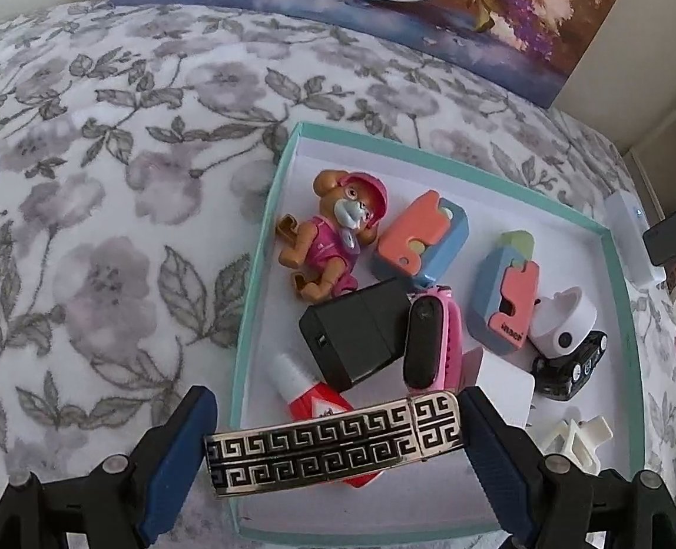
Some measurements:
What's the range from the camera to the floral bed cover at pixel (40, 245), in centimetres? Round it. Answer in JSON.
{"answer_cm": 17}

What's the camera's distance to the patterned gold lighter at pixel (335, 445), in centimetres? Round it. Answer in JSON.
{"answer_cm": 10}

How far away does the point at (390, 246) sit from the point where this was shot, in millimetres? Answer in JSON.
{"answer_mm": 199}

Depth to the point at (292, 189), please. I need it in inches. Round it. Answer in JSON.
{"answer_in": 9}

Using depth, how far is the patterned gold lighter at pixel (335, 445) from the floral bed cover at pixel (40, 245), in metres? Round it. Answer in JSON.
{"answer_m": 0.21}

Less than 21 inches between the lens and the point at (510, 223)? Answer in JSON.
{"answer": true}

